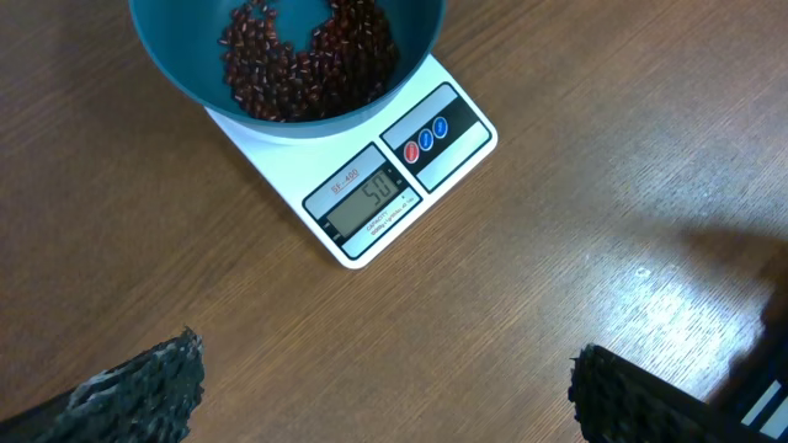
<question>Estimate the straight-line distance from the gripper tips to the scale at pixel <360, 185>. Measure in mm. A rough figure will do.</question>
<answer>It's 201 mm.</answer>
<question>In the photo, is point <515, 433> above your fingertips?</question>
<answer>No.</answer>
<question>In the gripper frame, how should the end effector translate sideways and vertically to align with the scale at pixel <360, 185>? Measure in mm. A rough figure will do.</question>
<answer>It's 24 mm left and 29 mm down.</answer>
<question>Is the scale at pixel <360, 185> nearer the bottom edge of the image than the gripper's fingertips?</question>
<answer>No.</answer>
